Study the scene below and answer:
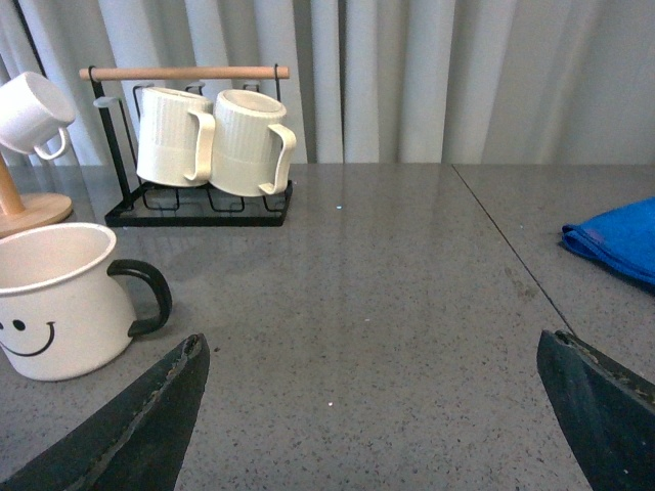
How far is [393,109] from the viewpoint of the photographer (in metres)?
0.711

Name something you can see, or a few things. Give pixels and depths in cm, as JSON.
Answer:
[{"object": "blue cloth", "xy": [619, 238], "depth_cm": 42.5}]

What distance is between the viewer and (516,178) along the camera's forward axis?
2.109 feet

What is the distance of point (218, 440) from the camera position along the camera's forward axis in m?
0.253

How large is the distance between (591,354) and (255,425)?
0.734 feet

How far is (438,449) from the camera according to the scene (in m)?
0.247

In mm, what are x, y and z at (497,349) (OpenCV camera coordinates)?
(134, 78, 319)

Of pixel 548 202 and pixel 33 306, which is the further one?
pixel 548 202

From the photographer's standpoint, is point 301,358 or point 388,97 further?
point 388,97

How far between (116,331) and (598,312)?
1.318 feet

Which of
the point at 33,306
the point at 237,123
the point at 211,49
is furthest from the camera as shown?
the point at 211,49

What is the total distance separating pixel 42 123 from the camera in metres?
0.461

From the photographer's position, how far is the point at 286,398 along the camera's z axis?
0.921 ft

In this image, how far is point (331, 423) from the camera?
26.3 centimetres

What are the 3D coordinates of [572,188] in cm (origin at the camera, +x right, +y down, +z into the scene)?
(36.4, -9.2, 60.2)

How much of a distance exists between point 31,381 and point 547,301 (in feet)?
1.406

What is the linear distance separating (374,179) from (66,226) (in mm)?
442

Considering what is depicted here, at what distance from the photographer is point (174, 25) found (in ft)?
2.069
